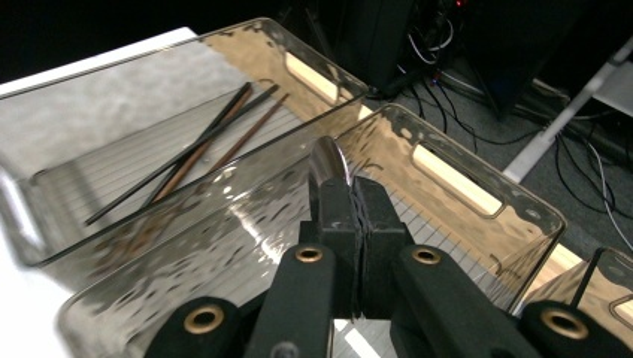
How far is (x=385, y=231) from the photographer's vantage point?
0.074 m

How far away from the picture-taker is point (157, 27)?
725mm

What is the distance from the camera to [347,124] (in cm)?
29.2

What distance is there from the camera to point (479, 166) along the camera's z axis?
0.239 m

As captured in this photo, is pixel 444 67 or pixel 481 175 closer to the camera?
pixel 481 175

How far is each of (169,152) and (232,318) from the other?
28.9 centimetres

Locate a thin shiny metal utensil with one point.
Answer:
(330, 158)

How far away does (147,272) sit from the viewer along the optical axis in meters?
0.182

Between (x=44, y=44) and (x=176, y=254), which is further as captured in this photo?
(x=44, y=44)

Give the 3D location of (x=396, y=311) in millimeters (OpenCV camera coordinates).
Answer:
(18, 30, 74)

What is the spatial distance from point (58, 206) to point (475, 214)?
0.344 meters

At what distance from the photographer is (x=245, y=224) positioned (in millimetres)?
228

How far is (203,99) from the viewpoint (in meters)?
0.354

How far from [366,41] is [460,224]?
1182mm

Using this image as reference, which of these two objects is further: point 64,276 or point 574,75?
point 574,75

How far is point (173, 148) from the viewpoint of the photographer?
0.315 meters

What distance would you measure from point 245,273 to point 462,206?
183mm

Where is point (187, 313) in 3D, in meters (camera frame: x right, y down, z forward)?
(-0.022, 0.024, 0.056)
